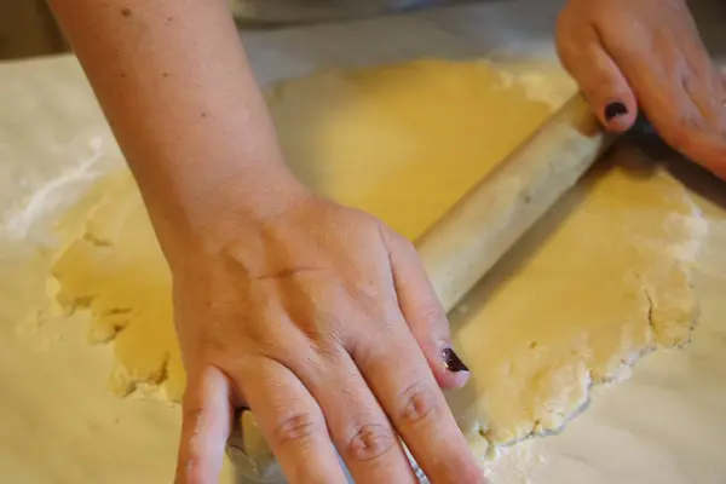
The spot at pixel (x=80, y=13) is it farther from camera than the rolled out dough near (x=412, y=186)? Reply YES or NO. NO
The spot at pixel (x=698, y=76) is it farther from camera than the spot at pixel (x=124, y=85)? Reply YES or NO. YES
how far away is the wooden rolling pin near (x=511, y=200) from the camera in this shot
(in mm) 662
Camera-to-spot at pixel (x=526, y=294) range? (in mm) 675
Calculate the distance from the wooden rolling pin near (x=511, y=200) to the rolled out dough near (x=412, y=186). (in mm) 85
